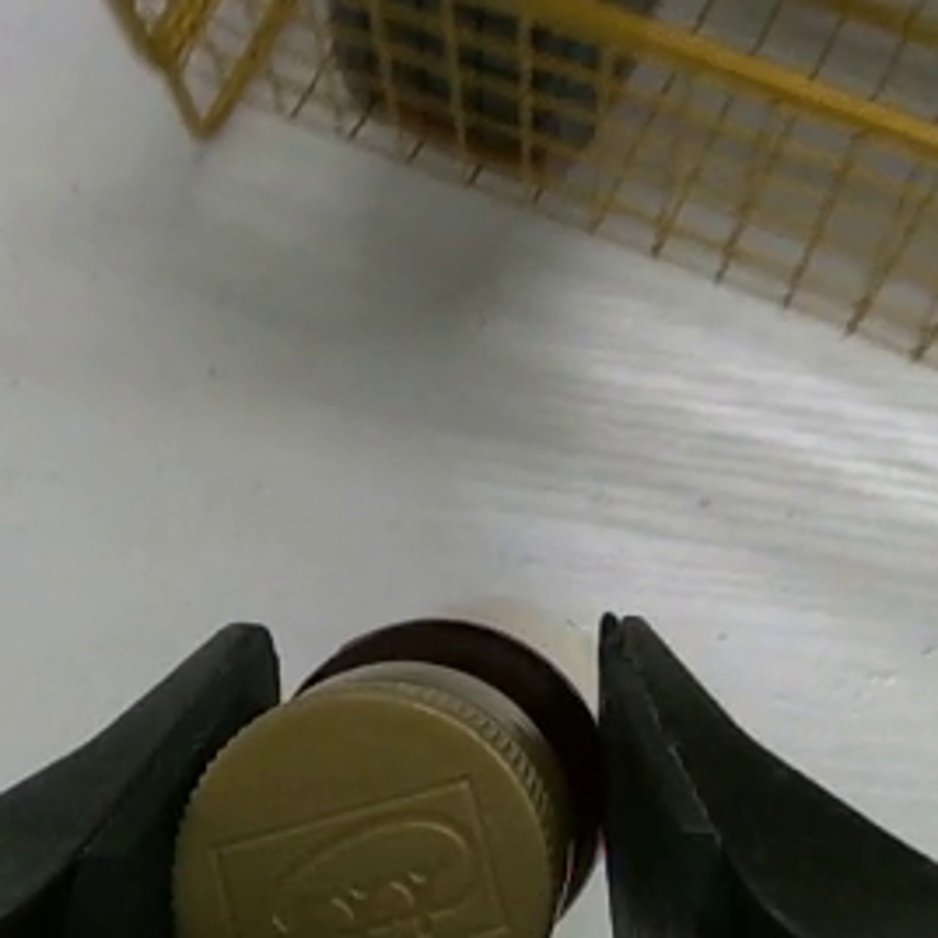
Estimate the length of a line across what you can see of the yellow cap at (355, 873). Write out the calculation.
True size ≈ 2.7 cm
Edge pixels: (176, 873), (565, 873)
Size in the image = 565 − 176 = 389 px
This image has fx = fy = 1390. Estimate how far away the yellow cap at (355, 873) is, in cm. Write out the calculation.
Depth = focal length × true size ÷ size in the image = 1390 × 2.7 ÷ 389 = 9.6 cm
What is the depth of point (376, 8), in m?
0.238
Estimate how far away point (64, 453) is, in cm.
30.8
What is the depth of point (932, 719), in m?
0.283
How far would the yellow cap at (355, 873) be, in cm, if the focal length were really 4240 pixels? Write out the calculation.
Depth = focal length × true size ÷ size in the image = 4240 × 2.7 ÷ 389 = 29.4 cm
